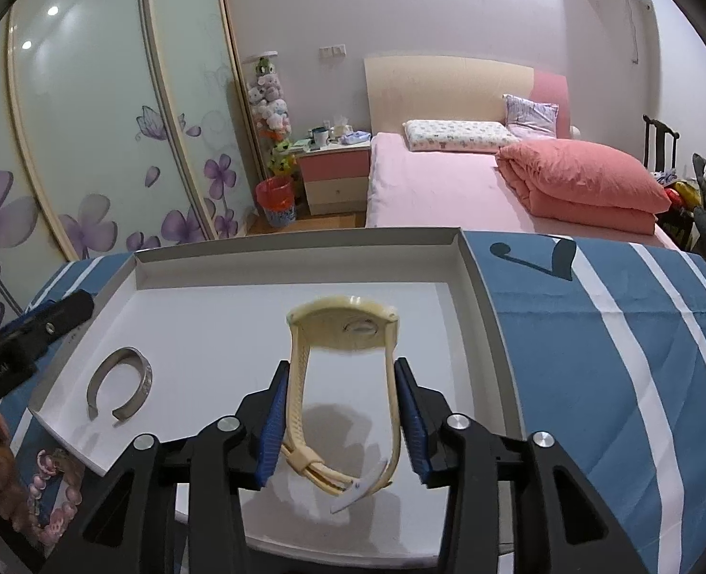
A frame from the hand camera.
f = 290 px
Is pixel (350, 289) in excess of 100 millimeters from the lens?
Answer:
yep
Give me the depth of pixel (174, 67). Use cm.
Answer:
Its depth is about 98.9 centimeters.
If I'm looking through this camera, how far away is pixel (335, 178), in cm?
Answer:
Depth: 177.2 centimeters.
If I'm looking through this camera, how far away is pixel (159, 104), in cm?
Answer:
Around 98.1 centimeters.
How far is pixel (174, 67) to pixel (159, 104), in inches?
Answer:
Somewhere around 10.2 inches.
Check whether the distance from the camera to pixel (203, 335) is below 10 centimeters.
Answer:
nope
